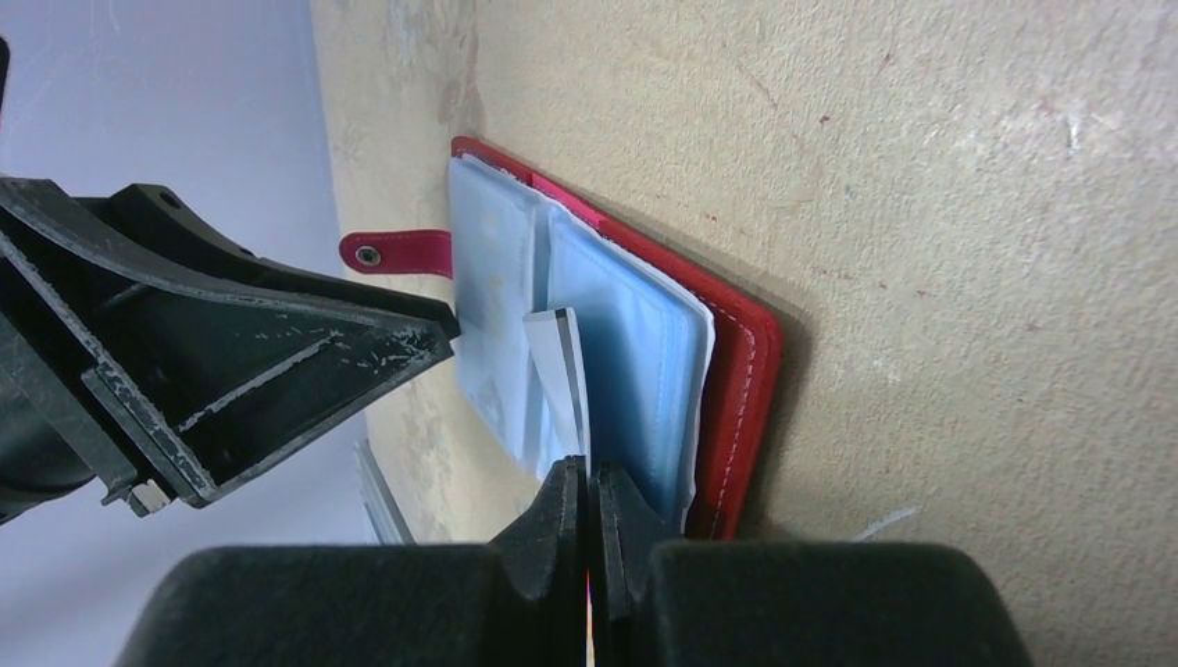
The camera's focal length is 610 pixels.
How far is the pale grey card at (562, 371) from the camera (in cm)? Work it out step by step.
True size ≈ 3.6 cm
Endpoints: (547, 310), (583, 454)
Apparent size = √((583 - 547)² + (454 - 310)²) = 148 px
Distance from the camera = focal length × true size / apparent size = 610 × 3.6 / 148 = 14.8 cm
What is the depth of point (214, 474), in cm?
17.7
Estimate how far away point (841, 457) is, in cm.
10.4
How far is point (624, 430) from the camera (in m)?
0.138
